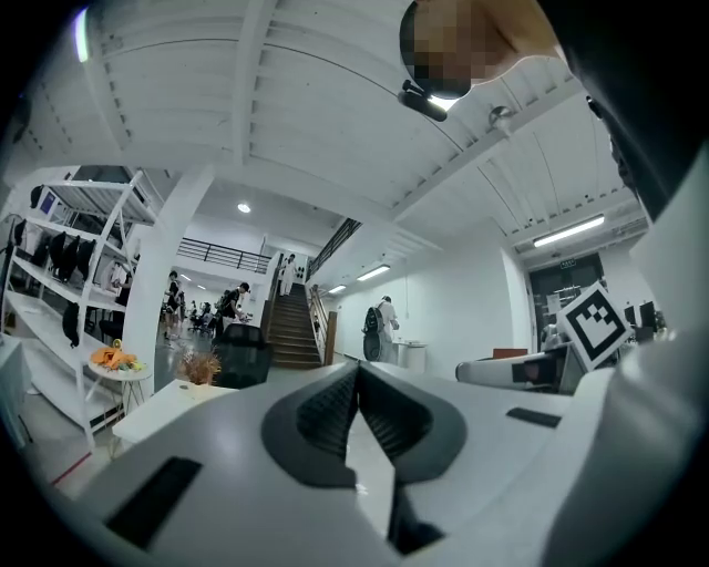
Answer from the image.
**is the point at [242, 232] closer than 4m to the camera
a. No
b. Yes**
a

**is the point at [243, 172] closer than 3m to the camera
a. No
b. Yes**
b

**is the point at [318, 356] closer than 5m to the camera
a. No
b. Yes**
b

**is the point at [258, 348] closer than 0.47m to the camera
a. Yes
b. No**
b

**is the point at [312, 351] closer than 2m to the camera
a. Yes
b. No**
b

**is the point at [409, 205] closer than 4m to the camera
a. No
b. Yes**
b

